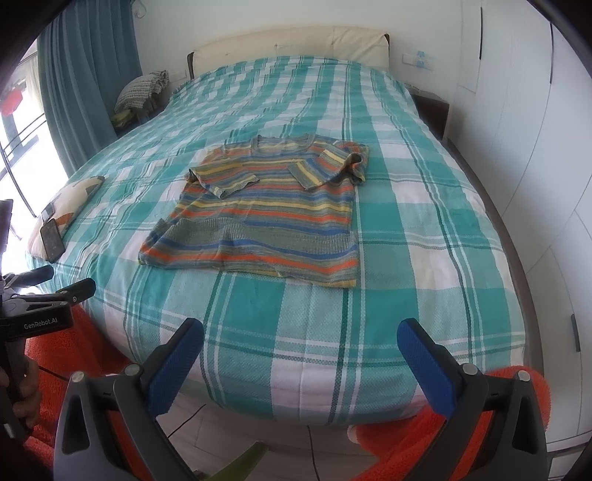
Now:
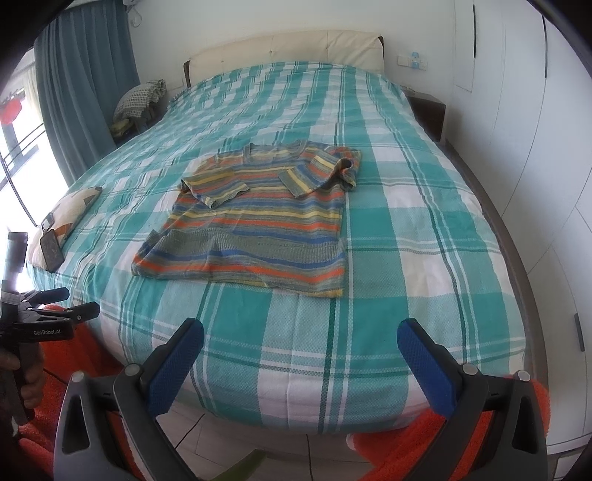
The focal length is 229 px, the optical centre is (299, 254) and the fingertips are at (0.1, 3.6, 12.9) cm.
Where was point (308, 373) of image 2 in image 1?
[321, 362]
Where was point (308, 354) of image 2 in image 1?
[322, 344]
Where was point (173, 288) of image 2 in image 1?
[183, 277]
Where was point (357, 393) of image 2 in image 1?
[369, 381]
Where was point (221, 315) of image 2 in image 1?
[233, 305]
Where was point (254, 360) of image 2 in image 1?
[268, 349]
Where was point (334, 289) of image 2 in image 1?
[348, 280]
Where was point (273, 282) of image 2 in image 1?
[287, 272]
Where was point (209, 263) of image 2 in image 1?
[220, 252]
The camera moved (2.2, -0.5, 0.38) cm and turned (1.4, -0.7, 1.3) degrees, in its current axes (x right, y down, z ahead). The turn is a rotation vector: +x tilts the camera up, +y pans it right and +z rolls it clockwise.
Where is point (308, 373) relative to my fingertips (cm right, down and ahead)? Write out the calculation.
In image 1: (321, 362)
Lens distortion: too large to triangulate
Estimated depth ~ 23.7 cm
Right of the camera ~ 1.0 cm
Down from the camera ~ 13.6 cm
Offset = (right, down, depth) - fingertips = (1.0, 13.6, 23.7) - (0.1, 3.6, 12.9) = (0.9, 10.0, 10.8) cm
Is that point where the fingertips would close? no
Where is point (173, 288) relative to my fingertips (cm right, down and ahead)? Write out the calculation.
In image 1: (183, 277)
Lens distortion: too large to triangulate
Estimated depth ~ 31.2 cm
Right of the camera ~ -19.4 cm
Down from the camera ~ 5.2 cm
Offset = (right, down, depth) - fingertips = (-19.4, 5.2, 31.2) - (0.1, 3.6, 12.9) = (-19.5, 1.6, 18.3) cm
Is that point where the fingertips would close? no
